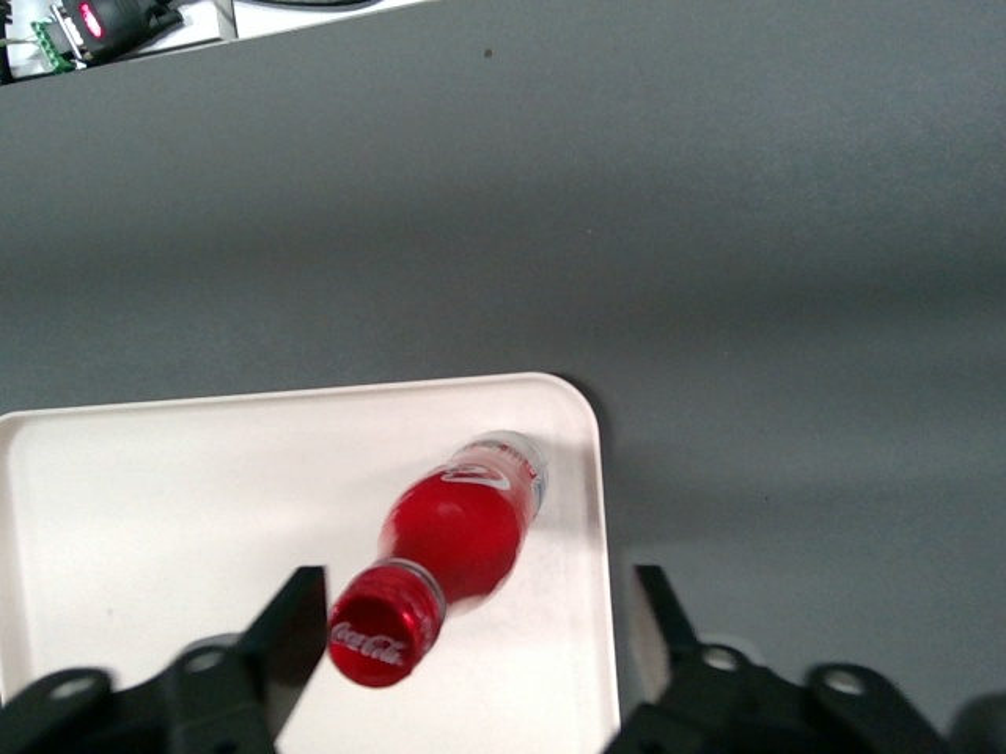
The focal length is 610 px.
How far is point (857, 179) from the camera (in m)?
0.31
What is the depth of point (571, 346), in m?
0.33
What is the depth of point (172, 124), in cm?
34.8
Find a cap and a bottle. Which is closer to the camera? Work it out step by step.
Cap: pixel (385, 621), depth: about 15.4 cm
Bottle: pixel (451, 533), depth: about 19.9 cm
Comparison: 15.4 < 19.9
Answer: cap
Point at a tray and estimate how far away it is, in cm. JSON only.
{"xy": [159, 519], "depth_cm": 35.9}
